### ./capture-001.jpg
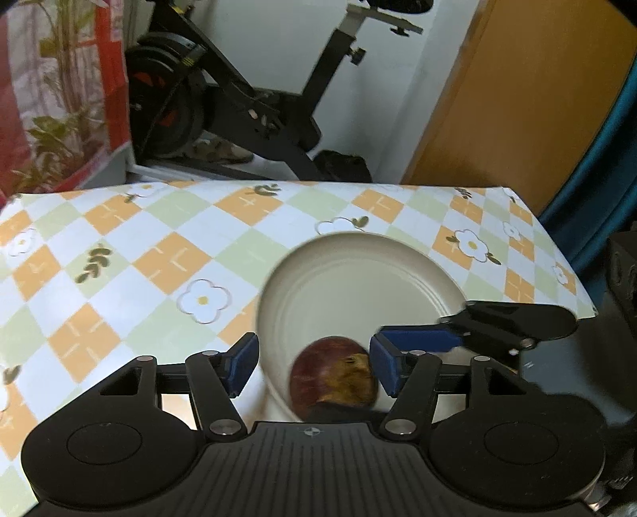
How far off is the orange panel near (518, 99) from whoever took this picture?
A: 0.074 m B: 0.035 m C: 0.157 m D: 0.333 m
D
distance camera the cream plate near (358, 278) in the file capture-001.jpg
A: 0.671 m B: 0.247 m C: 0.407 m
B
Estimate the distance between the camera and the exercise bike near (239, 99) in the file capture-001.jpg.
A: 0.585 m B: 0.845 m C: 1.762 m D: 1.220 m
A
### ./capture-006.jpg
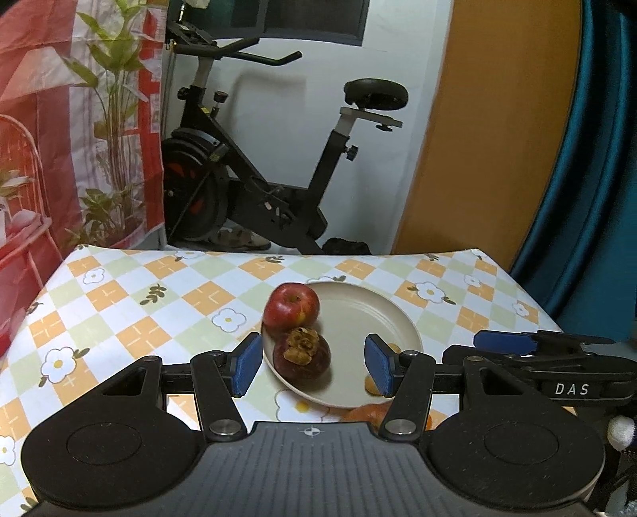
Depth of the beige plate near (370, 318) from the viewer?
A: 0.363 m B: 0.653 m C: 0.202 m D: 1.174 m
A
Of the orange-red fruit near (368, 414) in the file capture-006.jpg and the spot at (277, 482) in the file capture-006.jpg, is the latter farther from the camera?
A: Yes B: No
B
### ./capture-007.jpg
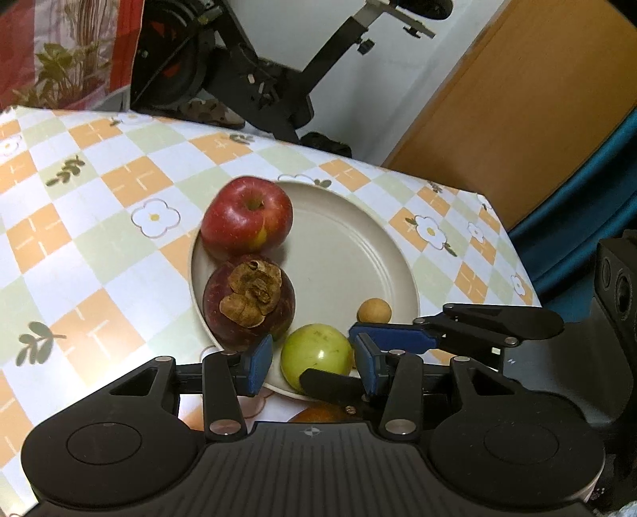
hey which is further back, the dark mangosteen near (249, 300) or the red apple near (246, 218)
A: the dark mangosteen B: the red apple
B
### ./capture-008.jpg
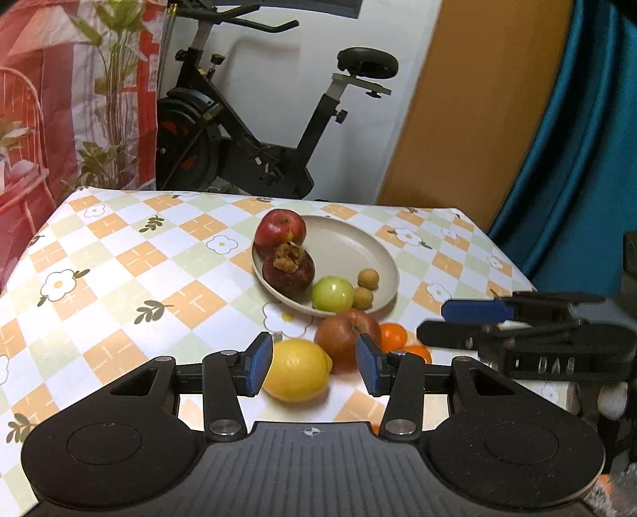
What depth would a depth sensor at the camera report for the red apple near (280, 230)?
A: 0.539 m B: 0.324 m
B
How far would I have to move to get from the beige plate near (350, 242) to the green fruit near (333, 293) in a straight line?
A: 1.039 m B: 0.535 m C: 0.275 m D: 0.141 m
D
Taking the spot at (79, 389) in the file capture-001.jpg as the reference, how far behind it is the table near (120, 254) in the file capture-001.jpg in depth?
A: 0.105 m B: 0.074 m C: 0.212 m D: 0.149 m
B
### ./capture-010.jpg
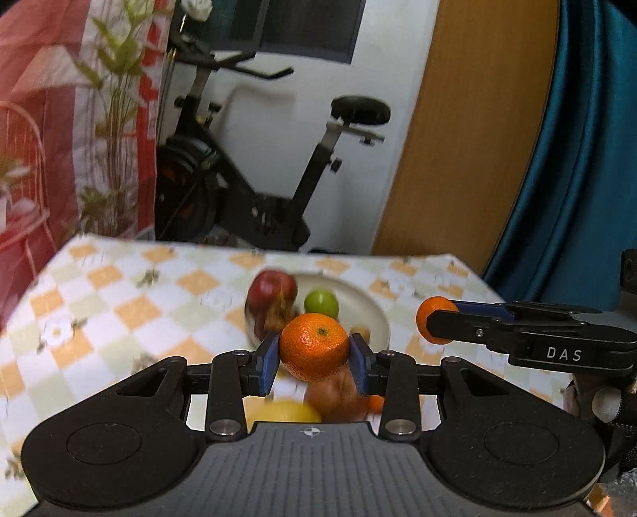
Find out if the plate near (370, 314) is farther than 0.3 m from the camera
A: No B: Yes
B
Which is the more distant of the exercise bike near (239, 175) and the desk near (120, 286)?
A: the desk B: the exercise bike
B
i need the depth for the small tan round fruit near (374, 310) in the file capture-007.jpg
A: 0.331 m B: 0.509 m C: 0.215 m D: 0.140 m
C
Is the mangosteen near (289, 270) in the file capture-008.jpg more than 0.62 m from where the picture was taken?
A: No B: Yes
A
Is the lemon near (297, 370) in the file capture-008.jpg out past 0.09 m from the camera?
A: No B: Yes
B
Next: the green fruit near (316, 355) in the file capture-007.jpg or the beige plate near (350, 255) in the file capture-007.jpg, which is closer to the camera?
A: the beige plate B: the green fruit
B
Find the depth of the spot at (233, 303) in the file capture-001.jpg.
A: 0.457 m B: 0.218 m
B
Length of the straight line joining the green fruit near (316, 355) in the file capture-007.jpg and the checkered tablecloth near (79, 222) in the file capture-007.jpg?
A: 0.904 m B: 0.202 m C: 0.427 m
B
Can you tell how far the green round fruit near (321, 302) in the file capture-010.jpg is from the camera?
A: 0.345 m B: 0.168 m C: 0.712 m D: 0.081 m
A
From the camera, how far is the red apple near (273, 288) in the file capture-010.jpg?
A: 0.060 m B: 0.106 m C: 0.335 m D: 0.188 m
C
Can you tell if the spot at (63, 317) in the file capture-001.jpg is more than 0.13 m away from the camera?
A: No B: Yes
B
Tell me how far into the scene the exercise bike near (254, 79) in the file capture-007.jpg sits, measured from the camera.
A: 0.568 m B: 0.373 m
A
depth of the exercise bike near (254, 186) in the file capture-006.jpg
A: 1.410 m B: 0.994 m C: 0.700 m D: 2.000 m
B
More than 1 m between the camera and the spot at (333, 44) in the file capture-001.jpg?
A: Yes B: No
B
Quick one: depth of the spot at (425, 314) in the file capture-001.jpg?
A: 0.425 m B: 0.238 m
B
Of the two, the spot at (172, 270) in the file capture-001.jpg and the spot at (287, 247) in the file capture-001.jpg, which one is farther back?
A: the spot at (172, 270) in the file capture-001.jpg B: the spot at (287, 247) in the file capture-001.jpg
B
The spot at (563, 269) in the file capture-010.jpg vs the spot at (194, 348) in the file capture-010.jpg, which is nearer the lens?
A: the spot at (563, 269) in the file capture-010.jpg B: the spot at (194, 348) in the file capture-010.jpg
B
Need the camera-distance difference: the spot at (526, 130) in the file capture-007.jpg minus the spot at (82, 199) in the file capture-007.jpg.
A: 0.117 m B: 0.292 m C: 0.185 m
C
